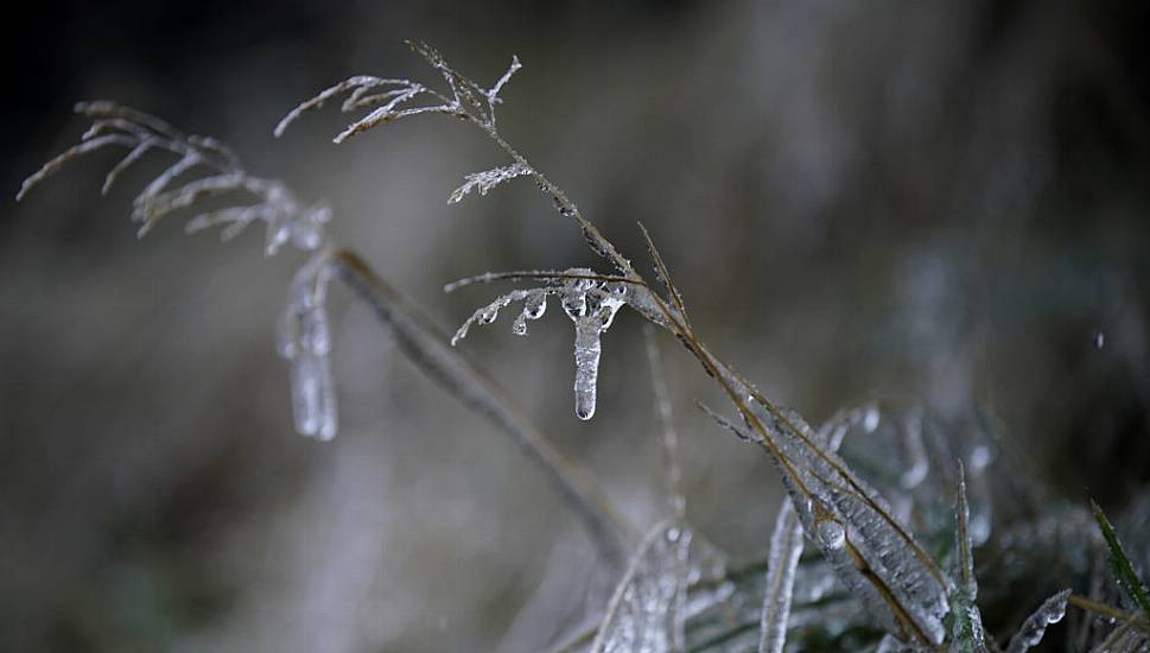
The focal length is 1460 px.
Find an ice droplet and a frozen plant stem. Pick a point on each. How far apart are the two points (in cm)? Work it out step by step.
Ice droplet: pixel (310, 352), depth ~ 20.9 cm
Frozen plant stem: pixel (311, 287), depth ~ 19.9 cm
Offset in the image plane ~ 0.9 cm
Depth offset = 20.9 - 19.9 = 1.0 cm
Straight-line distance = sqrt(offset in the image plane**2 + depth offset**2) = sqrt(0.9**2 + 1.0**2) = 1.3 cm
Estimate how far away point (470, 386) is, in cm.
20.4
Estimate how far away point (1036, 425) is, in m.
0.28
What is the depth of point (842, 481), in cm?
16.9
